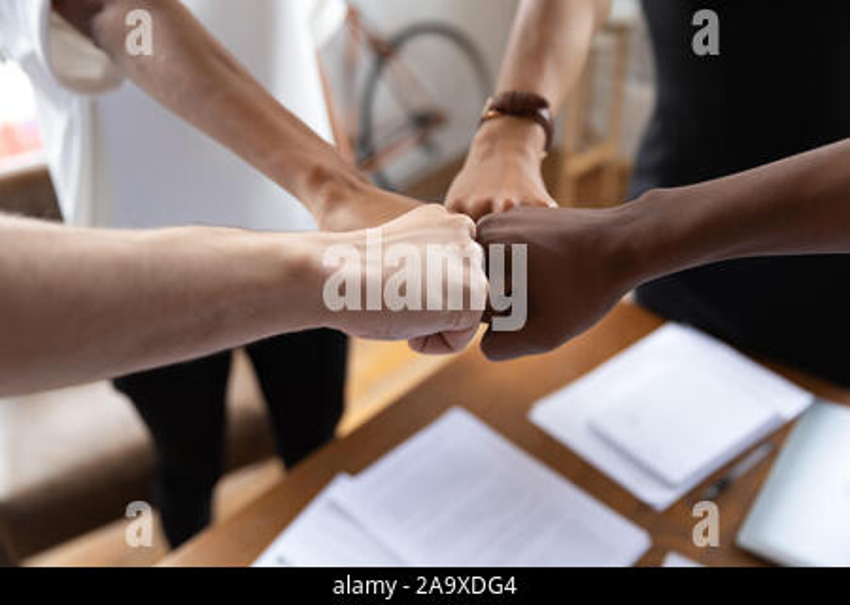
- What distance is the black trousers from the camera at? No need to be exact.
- 1.9m.
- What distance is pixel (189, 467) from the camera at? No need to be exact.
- 1.9m.
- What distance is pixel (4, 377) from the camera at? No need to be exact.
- 1.1m.
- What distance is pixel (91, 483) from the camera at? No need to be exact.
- 1.9m.
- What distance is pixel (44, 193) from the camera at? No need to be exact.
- 1.8m.
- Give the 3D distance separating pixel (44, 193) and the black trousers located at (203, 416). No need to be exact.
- 0.4m.
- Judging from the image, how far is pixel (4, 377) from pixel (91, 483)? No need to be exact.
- 0.8m.
